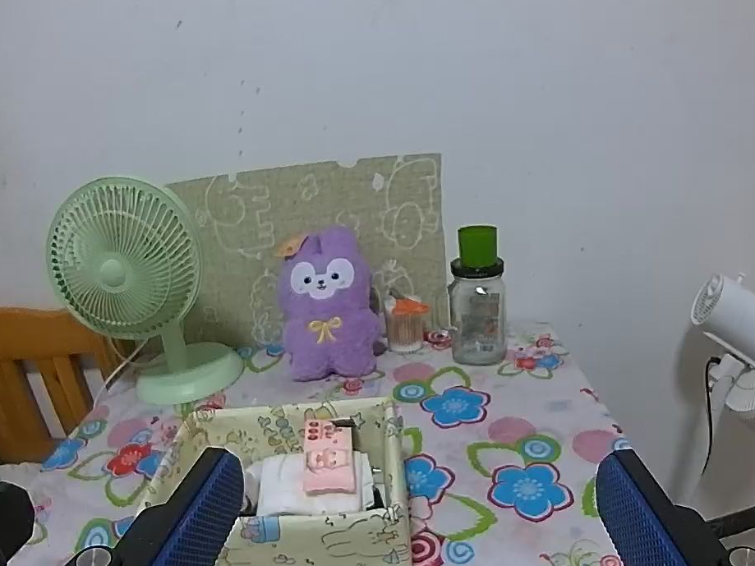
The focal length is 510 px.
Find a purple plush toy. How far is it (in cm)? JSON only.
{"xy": [324, 287], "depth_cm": 69.2}
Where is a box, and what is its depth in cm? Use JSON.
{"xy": [338, 554], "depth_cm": 32.0}
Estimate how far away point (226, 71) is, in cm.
65.9
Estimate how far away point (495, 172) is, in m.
0.745
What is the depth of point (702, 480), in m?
1.026
